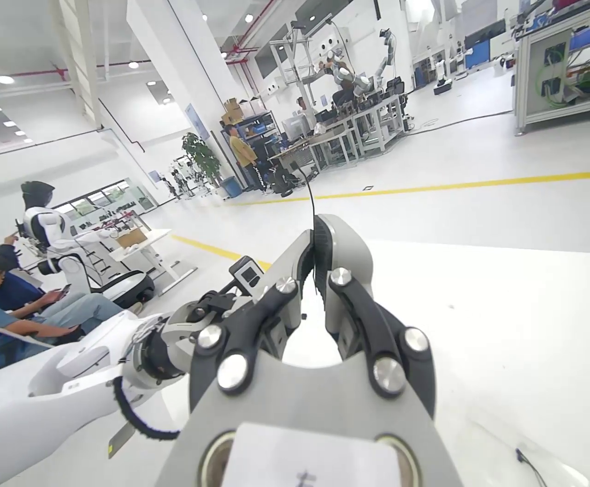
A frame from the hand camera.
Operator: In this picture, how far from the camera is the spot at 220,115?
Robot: Approx. 16.3 ft
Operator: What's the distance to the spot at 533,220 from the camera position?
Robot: Approx. 4.3 ft
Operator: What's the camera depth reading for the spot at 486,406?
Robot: Approx. 0.8 ft
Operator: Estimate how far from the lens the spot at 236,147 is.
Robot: Approx. 13.7 ft
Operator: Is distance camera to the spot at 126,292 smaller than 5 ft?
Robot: No
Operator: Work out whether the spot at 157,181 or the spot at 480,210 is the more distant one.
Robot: The spot at 157,181
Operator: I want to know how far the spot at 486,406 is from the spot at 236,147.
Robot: Approx. 15.4 ft
